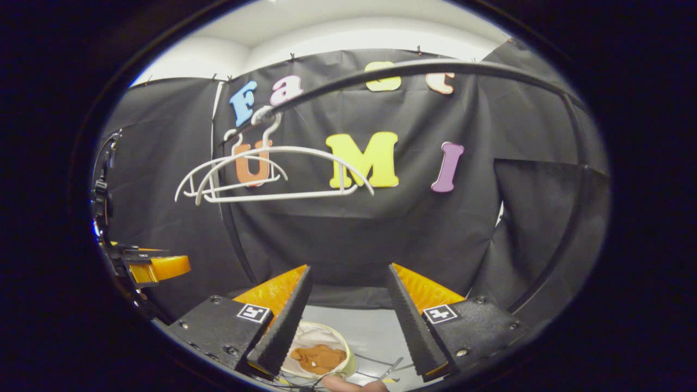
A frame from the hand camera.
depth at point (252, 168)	835mm
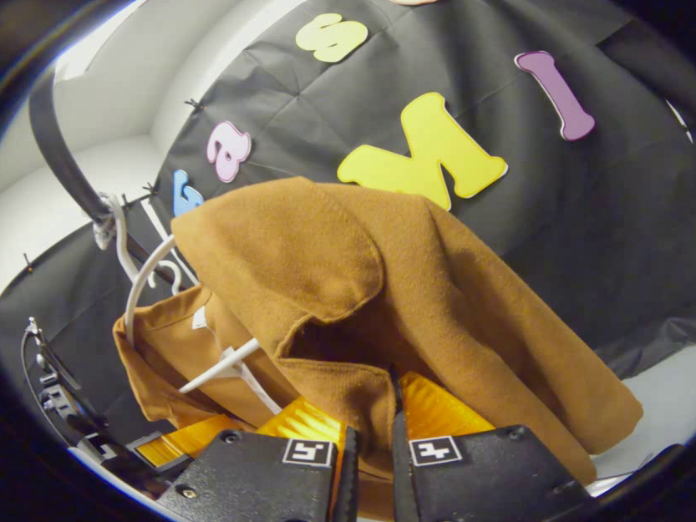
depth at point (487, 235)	610mm
